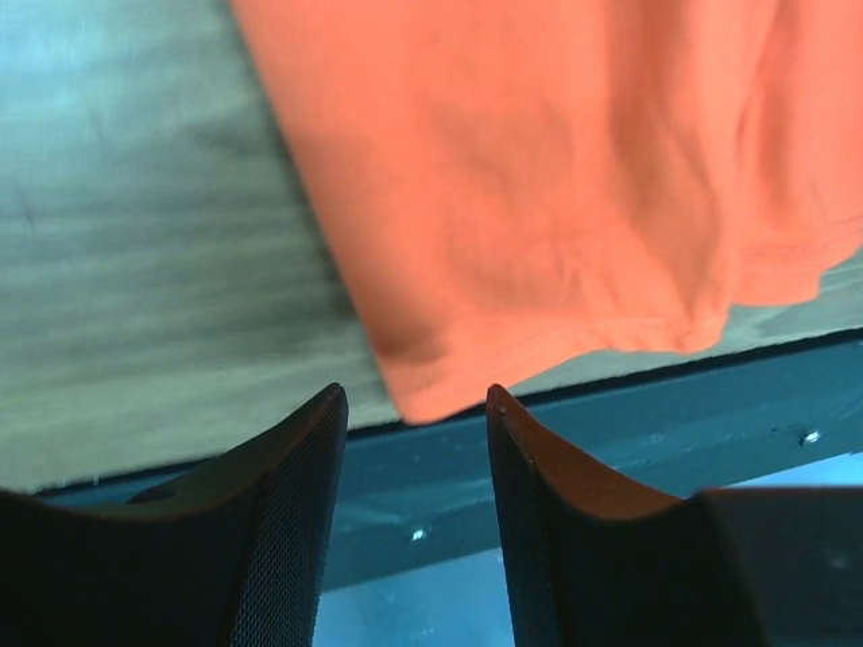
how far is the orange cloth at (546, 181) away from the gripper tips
Roughly 69 mm.
